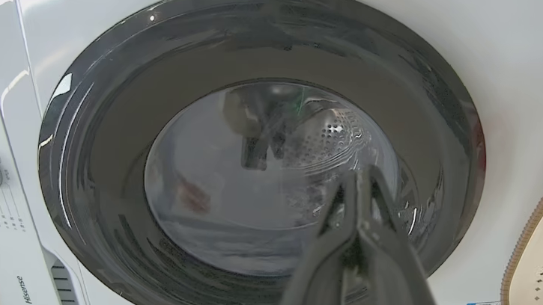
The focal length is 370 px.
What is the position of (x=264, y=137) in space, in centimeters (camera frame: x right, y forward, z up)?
(-0.7, 46.0, 1.8)

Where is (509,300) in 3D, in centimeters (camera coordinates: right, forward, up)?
(31.8, 45.6, -20.5)

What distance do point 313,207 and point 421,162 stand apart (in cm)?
18.3

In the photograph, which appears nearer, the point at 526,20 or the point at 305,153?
the point at 526,20

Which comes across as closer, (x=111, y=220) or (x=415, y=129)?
(x=415, y=129)

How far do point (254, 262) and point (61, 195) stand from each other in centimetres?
24.5

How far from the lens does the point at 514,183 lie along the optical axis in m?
0.432

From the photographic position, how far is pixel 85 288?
1.876ft

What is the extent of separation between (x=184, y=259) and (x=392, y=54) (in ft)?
1.232

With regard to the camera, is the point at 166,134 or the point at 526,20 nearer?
the point at 526,20

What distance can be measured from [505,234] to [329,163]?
11.12 inches

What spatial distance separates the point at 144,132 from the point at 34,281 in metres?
0.322

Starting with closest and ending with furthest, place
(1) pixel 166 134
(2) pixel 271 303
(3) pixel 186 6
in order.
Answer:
(3) pixel 186 6, (1) pixel 166 134, (2) pixel 271 303

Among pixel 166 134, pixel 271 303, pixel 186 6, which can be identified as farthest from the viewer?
pixel 271 303

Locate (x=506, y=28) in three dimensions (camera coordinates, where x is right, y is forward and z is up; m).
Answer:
(0.235, 0.320, 0.125)

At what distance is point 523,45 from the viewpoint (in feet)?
1.076

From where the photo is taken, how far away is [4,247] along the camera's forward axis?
0.540 meters

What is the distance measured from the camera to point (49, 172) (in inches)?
16.14

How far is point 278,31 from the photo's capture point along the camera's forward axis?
307 mm

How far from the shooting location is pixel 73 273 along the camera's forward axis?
21.88 inches

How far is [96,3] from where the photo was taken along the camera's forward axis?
0.349m

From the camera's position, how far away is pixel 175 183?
470 millimetres

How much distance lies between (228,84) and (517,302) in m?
0.469
